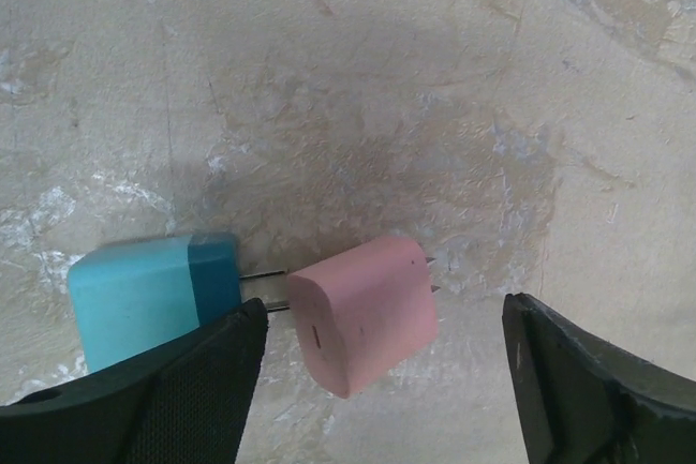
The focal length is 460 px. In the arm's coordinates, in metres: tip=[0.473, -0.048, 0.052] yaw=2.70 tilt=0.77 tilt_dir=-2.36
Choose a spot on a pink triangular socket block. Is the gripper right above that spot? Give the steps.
Pink triangular socket block: at (360, 296)
Going straight down, the gripper lands at: (385, 294)
Offset right in the picture ≈ -0.008 m
Offset up in the picture ≈ 0.001 m
Picture right, in the arm's axes = (cos(yaw), sin(yaw)) = (cos(2.70), sin(2.70)) = (-0.904, 0.427)
Picture up, in the arm's axes = (-sin(yaw), cos(yaw)) = (-0.427, -0.904)
Move = offset right · picture right + offset up · picture up = -0.008 · (-0.904, 0.427) + 0.001 · (-0.427, -0.904) = (0.007, -0.004) m
Target = tip + move = (0.473, -0.048) + (0.007, -0.004) = (0.480, -0.052) m
Length of the move = √(0.007² + (-0.004)²) = 0.008 m
Lined up (within 0.02 m)? 0.008 < 0.02, so yes
